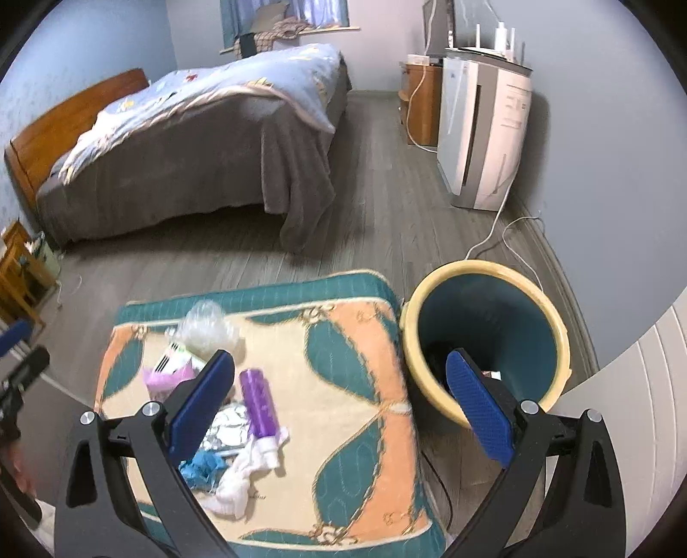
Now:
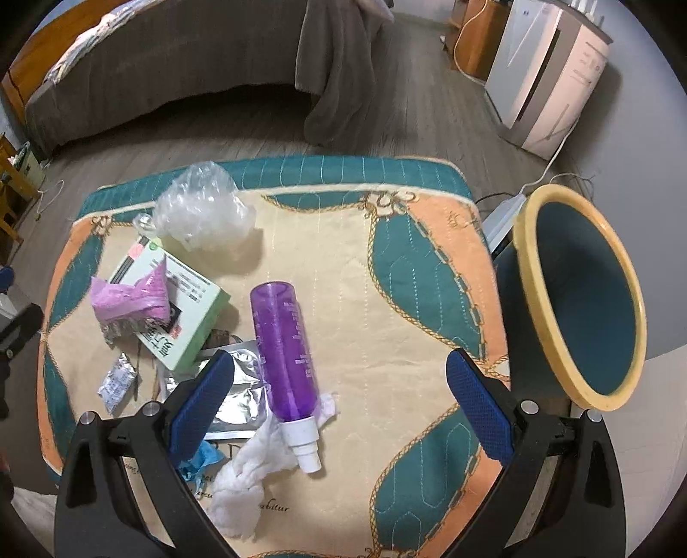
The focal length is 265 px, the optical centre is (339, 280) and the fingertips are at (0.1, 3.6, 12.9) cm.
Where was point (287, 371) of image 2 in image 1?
[260, 415]
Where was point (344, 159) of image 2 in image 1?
[290, 286]
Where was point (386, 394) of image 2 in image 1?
[317, 426]
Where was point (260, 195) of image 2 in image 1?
[241, 317]
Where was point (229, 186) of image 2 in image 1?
[221, 315]
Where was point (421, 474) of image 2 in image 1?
[341, 474]
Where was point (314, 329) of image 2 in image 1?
[275, 393]
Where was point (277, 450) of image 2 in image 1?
[256, 457]
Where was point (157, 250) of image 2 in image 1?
[184, 352]
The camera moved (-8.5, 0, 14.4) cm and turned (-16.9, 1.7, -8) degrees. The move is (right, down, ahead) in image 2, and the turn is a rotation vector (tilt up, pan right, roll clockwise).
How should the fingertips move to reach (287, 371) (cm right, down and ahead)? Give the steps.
In image 1: (260, 415)
Lens distortion: too large to triangulate
Estimated depth ≈ 14.7 cm
Right of the camera ≈ -3.1 cm
Down from the camera ≈ 5.3 cm
From the fingertips = (right, down, depth) - fingertips = (-3.1, 5.3, 14.7) - (0.1, 3.6, 12.9) = (-3.2, 1.7, 1.8) cm
If I closed now, would that point be between the fingertips? no
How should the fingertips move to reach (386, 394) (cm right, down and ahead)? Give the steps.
In image 1: (317, 426)
Lens distortion: too large to triangulate
Estimated depth ≈ 16.4 cm
Right of the camera ≈ 3.1 cm
Down from the camera ≈ 7.6 cm
From the fingertips = (right, down, depth) - fingertips = (3.1, 7.6, 16.4) - (0.1, 3.6, 12.9) = (3.0, 4.0, 3.5) cm
If I closed now, would that point be between the fingertips? no
